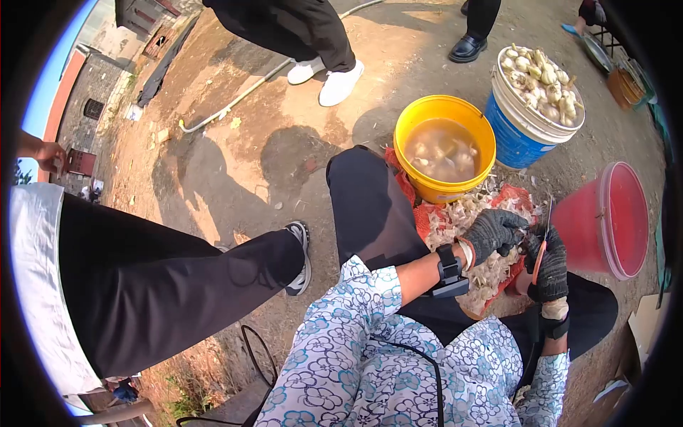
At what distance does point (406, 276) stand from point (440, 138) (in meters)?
0.476

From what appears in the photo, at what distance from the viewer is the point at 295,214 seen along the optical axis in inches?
33.98

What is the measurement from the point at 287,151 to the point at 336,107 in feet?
0.979

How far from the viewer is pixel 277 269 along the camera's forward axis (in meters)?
0.577

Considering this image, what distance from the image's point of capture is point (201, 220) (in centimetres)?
114.7

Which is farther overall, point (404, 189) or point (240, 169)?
point (240, 169)

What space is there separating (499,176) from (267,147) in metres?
1.028

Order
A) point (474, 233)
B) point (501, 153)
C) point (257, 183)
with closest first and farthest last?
point (474, 233) < point (501, 153) < point (257, 183)

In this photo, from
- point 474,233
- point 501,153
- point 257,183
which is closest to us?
point 474,233

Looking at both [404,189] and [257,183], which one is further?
[257,183]

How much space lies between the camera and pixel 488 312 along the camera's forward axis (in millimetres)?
578

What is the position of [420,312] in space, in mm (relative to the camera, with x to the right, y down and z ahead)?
(121, 153, 320)

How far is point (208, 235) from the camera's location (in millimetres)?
1086

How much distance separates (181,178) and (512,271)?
2022 mm

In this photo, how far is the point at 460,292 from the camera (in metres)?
0.309

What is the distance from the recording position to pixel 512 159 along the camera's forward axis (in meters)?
0.556

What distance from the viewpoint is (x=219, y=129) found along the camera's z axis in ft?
3.927

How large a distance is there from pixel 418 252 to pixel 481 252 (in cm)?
10.3

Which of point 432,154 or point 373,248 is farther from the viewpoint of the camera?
point 432,154

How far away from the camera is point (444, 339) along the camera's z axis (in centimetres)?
26.3

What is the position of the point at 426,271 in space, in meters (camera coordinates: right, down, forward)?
(0.114, 0.075, 0.291)

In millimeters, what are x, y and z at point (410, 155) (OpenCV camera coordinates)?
(192, -188, 619)

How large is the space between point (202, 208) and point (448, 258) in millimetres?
1344
